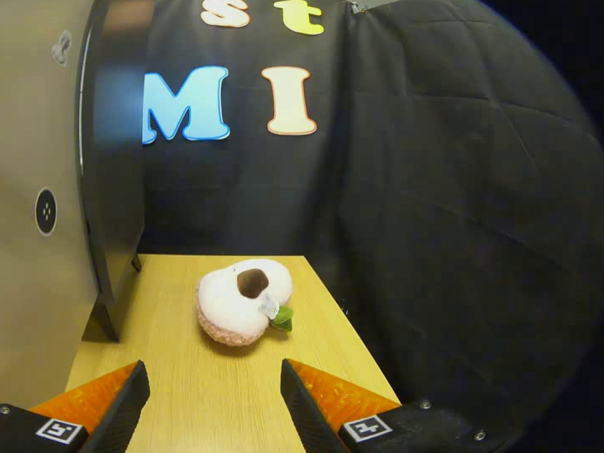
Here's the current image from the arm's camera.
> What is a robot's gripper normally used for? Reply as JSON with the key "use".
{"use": "grasping and holding objects"}
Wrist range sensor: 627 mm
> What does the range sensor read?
627 mm
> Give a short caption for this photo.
Soft white toy on a wooden surface
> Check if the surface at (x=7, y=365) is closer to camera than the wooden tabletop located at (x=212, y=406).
yep
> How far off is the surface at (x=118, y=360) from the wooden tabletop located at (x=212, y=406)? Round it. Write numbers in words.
seven inches
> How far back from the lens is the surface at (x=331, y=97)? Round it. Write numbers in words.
thirty-two inches
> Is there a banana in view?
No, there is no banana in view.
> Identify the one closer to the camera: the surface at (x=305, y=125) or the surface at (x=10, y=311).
the surface at (x=10, y=311)
